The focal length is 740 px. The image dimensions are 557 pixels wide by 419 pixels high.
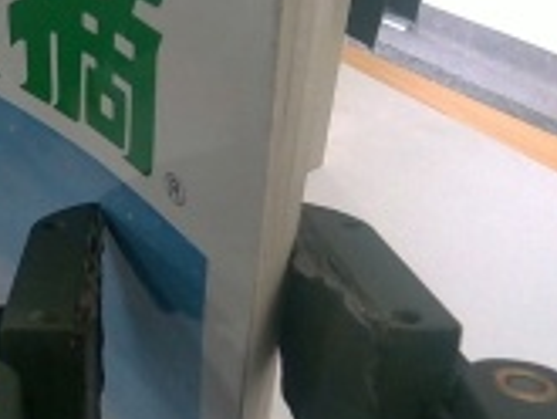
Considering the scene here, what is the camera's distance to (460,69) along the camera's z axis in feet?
6.459

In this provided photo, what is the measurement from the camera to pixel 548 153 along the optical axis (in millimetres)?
489

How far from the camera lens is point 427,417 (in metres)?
0.078

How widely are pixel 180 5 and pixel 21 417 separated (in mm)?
44

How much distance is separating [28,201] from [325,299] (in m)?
0.047

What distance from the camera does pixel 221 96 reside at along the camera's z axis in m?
0.079

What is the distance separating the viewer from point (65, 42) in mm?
85

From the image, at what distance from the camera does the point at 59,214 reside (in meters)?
0.093

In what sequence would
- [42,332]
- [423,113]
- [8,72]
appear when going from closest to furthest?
1. [42,332]
2. [8,72]
3. [423,113]

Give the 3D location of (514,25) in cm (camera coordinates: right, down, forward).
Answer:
(55.2, -44.2, 191.7)

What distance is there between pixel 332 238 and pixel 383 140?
0.369 metres

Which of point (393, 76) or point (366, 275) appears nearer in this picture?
point (366, 275)

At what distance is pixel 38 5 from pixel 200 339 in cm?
4.6

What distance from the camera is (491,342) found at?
335 mm

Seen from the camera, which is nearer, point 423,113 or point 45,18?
point 45,18

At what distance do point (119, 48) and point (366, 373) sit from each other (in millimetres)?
44

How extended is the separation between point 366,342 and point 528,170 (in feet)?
1.286

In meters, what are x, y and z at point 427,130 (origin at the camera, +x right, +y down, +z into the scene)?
(0.087, -0.048, 0.472)

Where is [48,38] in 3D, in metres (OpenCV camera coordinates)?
(-0.028, -0.021, 0.085)

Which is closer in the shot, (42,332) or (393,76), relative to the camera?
(42,332)

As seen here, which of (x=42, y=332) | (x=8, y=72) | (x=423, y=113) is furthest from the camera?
(x=423, y=113)

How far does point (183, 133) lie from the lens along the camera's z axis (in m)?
0.083

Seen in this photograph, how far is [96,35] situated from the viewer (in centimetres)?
8.2
